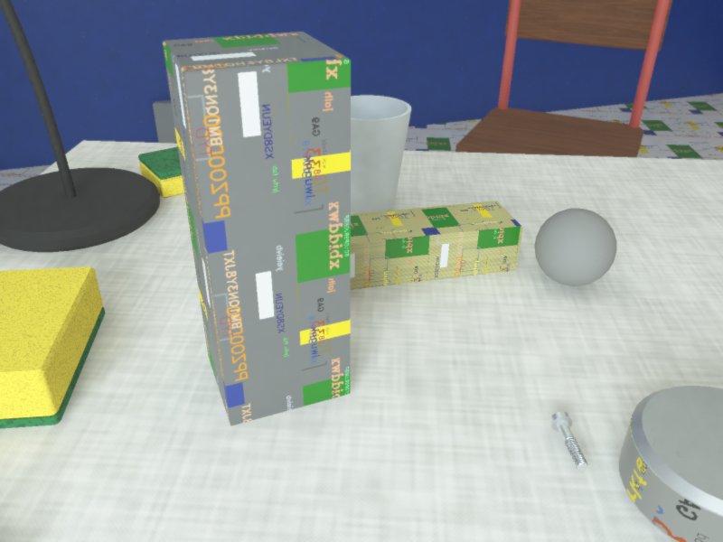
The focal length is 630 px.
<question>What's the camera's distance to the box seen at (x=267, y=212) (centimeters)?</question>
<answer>about 28.8 cm</answer>
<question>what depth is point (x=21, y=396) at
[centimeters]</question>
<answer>about 32.9 cm</answer>
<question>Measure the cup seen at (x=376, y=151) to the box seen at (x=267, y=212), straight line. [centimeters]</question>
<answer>about 26.1 cm</answer>
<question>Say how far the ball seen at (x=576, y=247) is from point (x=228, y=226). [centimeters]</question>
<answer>about 25.6 cm</answer>
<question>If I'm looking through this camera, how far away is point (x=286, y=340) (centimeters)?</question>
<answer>about 32.8 cm</answer>
